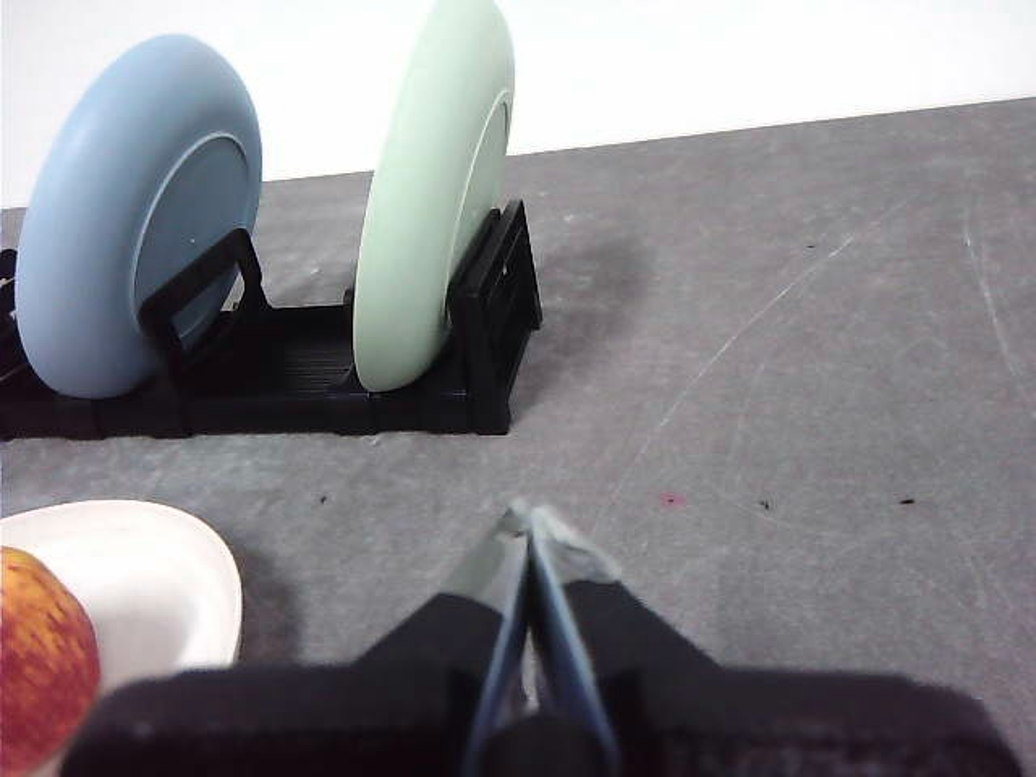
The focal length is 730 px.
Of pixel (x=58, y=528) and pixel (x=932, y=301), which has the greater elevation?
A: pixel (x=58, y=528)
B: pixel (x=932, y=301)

A

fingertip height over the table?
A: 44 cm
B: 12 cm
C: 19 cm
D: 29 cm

B

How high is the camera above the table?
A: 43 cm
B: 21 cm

B

